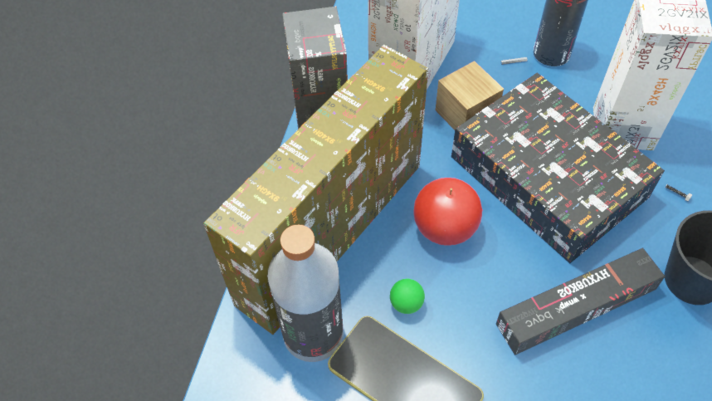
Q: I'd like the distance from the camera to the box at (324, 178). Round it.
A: 72 cm.
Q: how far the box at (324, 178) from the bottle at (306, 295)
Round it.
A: 12 cm.
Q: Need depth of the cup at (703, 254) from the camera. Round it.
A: 86 cm.
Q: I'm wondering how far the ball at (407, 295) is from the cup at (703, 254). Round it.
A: 36 cm.
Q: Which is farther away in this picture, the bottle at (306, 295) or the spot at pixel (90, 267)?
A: The spot at pixel (90, 267).
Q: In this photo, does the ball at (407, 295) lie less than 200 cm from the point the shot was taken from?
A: Yes.
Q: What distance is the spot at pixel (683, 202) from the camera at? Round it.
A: 92 cm.
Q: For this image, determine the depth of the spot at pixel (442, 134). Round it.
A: 98 cm.
